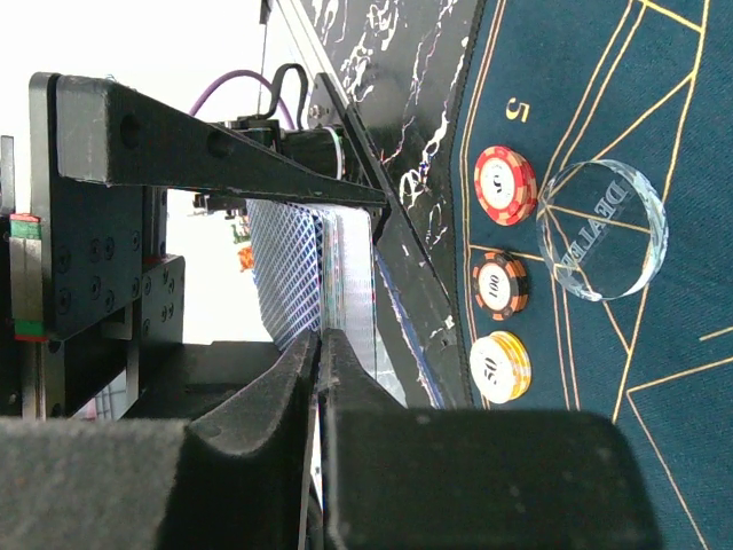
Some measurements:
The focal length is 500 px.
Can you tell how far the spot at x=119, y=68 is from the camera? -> Roughly 67.6cm.
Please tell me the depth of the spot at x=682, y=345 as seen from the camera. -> About 20.4cm from the camera.
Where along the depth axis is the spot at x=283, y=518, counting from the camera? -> Roughly 7.9cm from the viewpoint.
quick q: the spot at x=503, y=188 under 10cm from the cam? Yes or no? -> no
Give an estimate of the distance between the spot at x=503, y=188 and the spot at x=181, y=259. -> About 17.2cm, straight-line.
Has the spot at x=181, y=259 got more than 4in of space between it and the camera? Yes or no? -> yes
